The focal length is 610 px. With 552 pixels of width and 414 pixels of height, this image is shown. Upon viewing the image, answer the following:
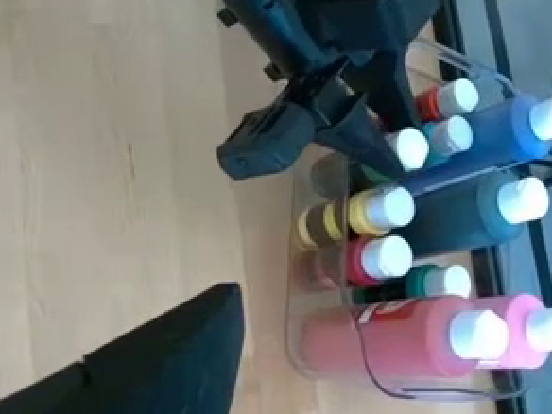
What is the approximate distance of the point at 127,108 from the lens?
0.434m

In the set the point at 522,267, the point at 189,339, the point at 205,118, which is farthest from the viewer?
the point at 522,267

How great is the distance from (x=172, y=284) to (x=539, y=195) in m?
0.250

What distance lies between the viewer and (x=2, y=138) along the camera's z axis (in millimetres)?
392

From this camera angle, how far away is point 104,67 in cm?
43.2

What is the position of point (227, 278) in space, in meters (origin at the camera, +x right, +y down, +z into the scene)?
(-0.032, 0.051, 0.445)

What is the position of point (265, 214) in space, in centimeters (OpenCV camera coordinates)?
(-0.6, 0.6, 46.9)

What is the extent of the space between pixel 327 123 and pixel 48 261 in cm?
18.8

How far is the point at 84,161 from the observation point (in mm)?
413

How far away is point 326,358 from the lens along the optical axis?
0.436 metres

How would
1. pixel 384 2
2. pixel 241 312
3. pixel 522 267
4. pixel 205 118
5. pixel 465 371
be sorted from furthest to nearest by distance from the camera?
1. pixel 522 267
2. pixel 205 118
3. pixel 465 371
4. pixel 384 2
5. pixel 241 312

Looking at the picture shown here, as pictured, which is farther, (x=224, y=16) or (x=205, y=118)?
(x=205, y=118)

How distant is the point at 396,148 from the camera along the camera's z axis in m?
0.386

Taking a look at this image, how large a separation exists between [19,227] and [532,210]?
0.315m

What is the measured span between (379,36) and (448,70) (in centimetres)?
31.5

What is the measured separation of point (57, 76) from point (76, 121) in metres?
0.031

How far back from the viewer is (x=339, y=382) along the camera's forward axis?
0.471 meters

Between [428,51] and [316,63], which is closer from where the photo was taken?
[316,63]

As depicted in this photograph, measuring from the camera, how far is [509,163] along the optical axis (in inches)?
17.69

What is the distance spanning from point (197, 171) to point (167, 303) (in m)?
0.095

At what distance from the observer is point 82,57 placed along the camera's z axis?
0.426m

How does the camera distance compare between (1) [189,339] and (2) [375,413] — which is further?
(2) [375,413]

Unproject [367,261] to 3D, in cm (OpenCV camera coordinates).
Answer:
(6.1, 3.6, 40.1)
